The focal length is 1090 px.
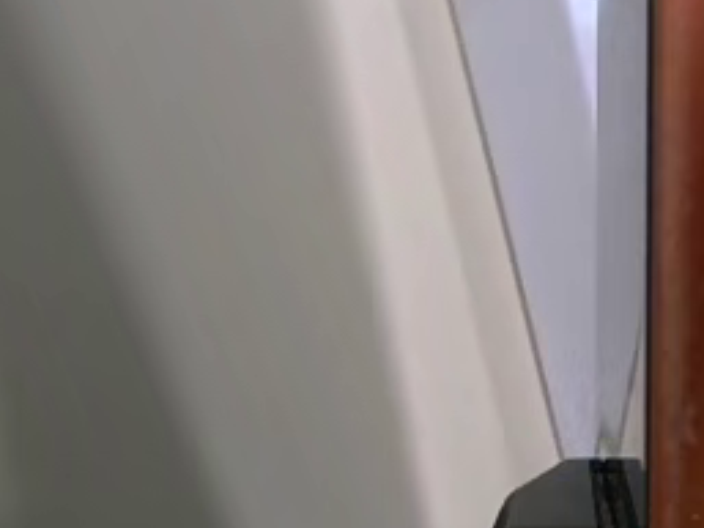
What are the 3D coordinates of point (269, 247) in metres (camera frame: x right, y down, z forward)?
(-0.010, -0.002, 0.144)

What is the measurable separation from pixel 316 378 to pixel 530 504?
6.4 cm

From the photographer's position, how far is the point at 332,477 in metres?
0.14

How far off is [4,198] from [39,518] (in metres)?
0.03

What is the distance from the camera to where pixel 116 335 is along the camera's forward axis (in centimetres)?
11.7

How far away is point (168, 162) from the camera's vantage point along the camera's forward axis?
131 millimetres

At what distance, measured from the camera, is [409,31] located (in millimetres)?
196

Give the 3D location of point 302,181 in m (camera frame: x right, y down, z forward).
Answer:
(-0.006, -0.011, 0.154)

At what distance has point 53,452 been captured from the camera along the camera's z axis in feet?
0.35

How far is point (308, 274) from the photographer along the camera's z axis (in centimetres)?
14.9

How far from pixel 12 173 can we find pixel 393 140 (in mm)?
79

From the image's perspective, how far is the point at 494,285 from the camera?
20.2 centimetres

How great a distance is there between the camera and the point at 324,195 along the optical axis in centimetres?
15.8

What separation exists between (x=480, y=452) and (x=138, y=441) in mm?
80

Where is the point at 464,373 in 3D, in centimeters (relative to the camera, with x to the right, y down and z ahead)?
(1.9, 1.8, 18.1)

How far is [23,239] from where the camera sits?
111 mm
